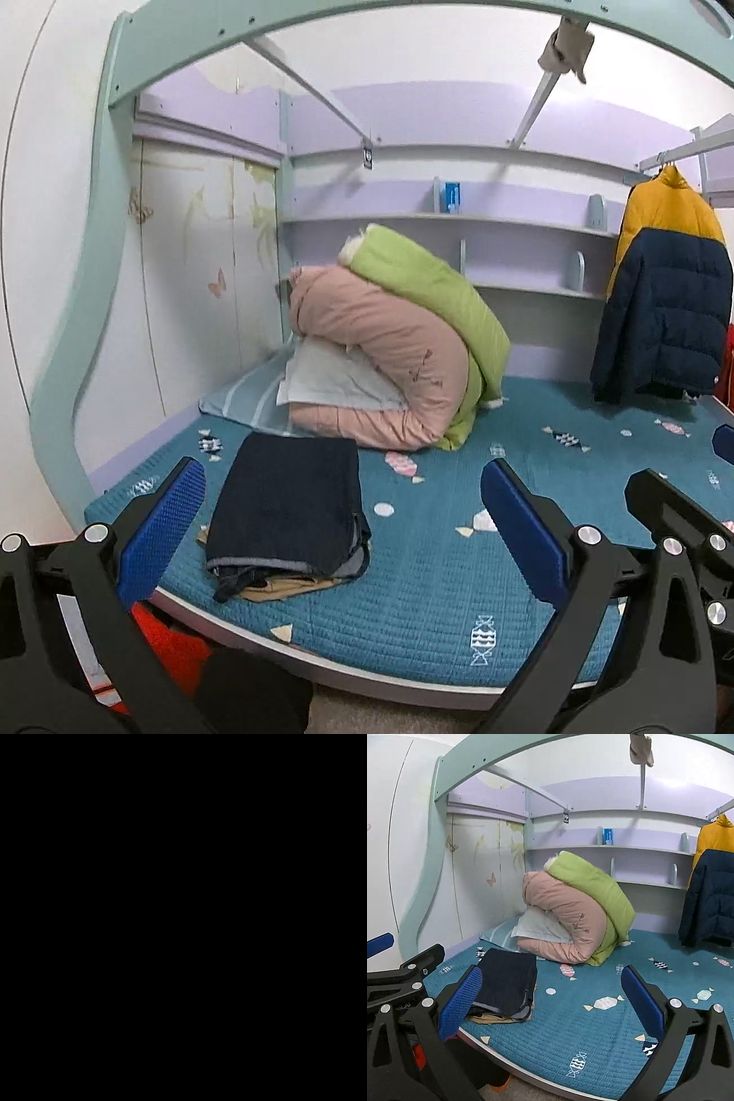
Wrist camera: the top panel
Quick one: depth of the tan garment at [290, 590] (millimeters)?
465mm
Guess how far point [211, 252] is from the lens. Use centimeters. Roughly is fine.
96cm
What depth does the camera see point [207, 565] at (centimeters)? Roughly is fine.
43cm
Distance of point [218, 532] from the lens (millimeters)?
466mm
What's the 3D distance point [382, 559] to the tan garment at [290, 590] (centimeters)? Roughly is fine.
18cm
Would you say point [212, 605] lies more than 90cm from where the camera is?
No
